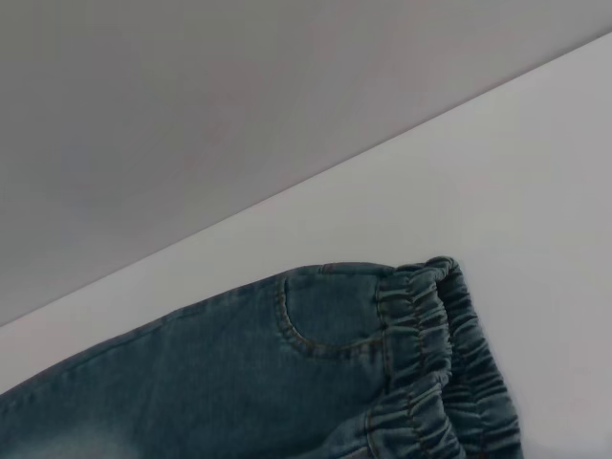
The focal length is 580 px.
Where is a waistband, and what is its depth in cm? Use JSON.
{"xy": [430, 363], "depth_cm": 32.9}
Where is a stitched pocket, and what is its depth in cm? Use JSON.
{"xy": [330, 320], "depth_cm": 38.6}
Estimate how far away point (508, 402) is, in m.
0.306
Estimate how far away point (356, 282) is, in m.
0.388
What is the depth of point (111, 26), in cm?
35.9
